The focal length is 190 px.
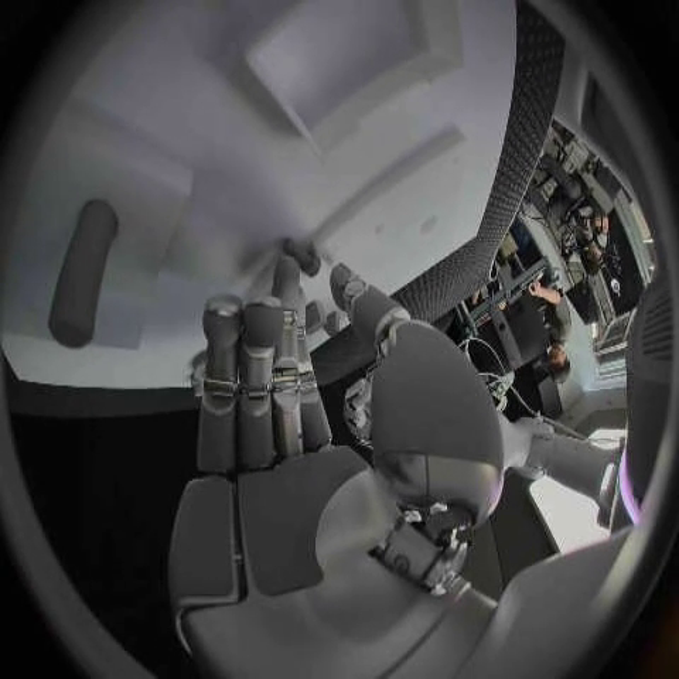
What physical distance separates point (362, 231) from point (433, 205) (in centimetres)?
6.0

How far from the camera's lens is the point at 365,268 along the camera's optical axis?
0.16m

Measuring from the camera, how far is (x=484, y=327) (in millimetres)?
1098

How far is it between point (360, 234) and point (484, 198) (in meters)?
0.14

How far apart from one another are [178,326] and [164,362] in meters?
0.06

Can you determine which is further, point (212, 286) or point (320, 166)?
point (212, 286)

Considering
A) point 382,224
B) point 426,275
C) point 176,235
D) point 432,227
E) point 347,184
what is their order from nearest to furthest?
point 176,235, point 347,184, point 382,224, point 432,227, point 426,275

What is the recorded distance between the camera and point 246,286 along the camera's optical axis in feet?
0.40

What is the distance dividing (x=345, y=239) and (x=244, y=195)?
0.07 meters

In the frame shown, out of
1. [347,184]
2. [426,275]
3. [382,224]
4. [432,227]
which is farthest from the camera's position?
[426,275]

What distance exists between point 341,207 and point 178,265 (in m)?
0.10

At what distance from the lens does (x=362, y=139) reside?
0.07 meters

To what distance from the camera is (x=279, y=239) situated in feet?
0.34

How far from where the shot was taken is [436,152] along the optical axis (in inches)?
3.15

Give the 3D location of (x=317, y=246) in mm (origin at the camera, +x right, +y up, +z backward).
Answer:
(-11, 46, -114)

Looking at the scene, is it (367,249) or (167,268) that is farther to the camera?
(367,249)

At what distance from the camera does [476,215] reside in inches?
6.10

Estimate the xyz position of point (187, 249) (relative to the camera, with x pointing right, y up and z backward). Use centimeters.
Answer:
(-7.6, 3.7, -7.7)

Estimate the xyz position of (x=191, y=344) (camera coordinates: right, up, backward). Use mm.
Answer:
(-128, -4, -142)

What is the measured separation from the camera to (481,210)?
0.15m

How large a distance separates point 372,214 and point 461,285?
1.307ft

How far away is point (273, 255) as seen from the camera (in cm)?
11.2

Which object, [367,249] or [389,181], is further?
[367,249]
